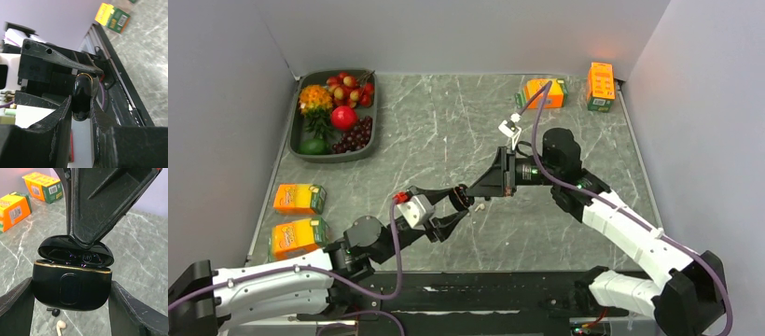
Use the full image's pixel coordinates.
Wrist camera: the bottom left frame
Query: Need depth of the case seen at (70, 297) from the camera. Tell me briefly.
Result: 13.0 centimetres.
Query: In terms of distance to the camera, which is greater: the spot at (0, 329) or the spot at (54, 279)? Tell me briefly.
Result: the spot at (54, 279)
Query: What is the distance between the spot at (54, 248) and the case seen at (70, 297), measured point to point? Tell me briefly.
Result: 3.5 centimetres or so.
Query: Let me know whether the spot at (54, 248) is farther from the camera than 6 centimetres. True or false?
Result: true
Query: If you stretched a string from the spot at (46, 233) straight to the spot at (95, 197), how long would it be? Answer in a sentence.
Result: It comes to 49.4 centimetres.
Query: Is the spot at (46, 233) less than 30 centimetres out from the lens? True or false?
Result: false
